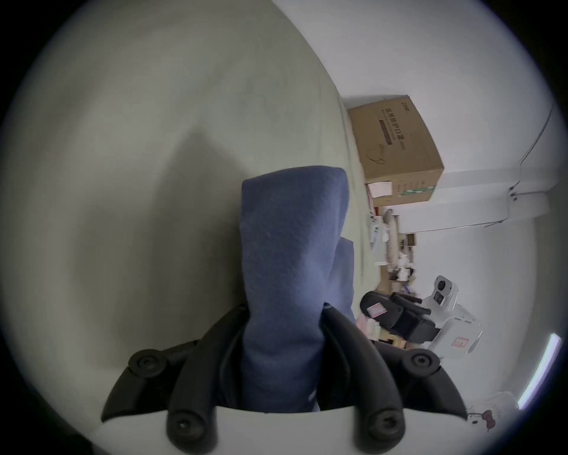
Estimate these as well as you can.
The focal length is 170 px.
From where the picture was taken, pixel (205, 108) is about eighty-eight millimetres away.
From pixel (299, 212) to pixel (205, 108) it is ninety-seven millimetres.
Pixel (290, 256) has a depth from the camera of seventy-two millimetres.
Pixel (224, 117) is at a depth of one hundred two millimetres.
The real-world distance between pixel (398, 269) and pixel (257, 340) is approximately two thousand twenty millimetres.
As far as I can tell, pixel (257, 340) is sixty-three millimetres from the camera.
Of pixel (398, 269) and pixel (290, 162), the lower depth value goes to pixel (290, 162).
